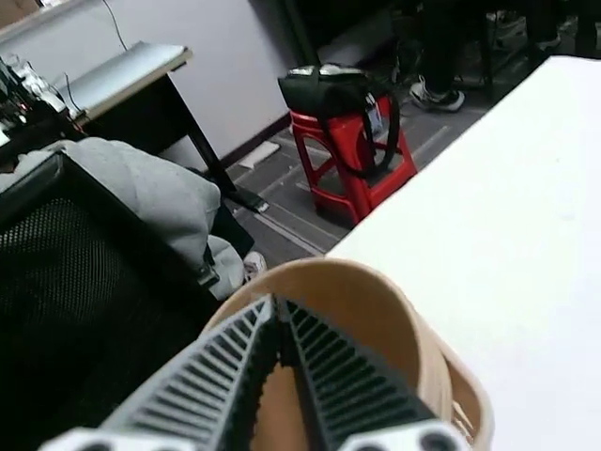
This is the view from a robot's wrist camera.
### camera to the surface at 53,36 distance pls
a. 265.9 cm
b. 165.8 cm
b

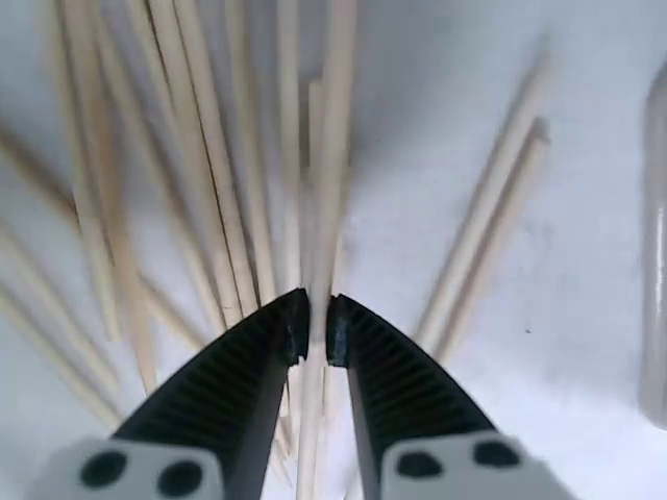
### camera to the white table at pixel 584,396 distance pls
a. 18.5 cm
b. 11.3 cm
a

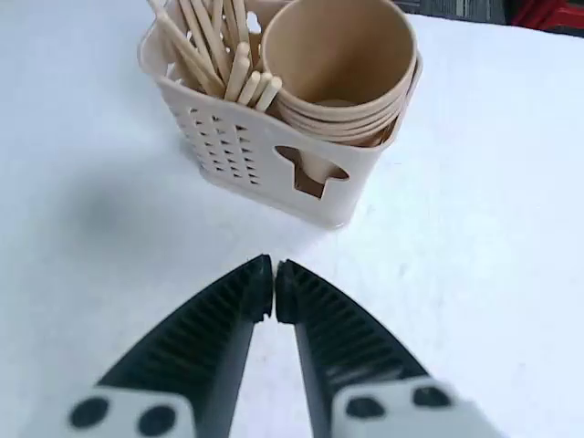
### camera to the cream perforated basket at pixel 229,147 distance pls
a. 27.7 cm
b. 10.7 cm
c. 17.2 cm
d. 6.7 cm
a

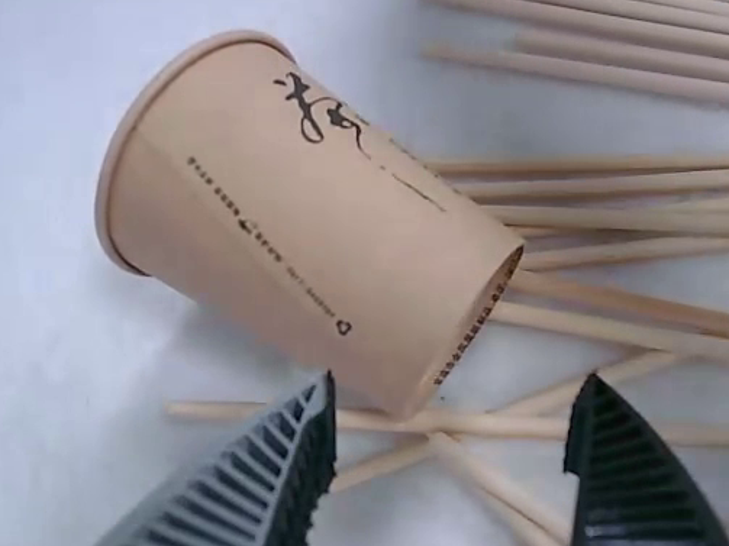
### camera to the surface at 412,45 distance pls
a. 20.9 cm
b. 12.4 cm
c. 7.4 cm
a

